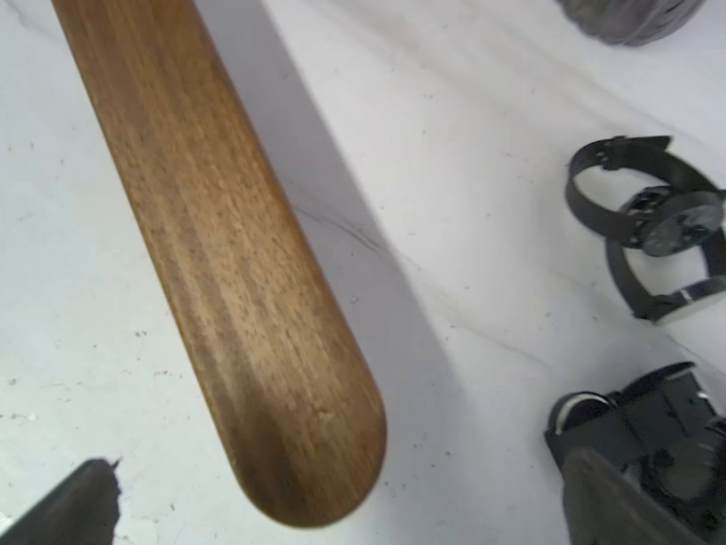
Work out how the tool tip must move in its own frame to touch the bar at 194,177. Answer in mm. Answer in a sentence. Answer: In the gripper's own frame, the offset from the fingertips to the bar at 194,177 is 49 millimeters to the left, 25 millimeters up and 86 millimeters forward.
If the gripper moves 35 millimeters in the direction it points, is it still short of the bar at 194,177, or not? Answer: Yep
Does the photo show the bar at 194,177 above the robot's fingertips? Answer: Yep.
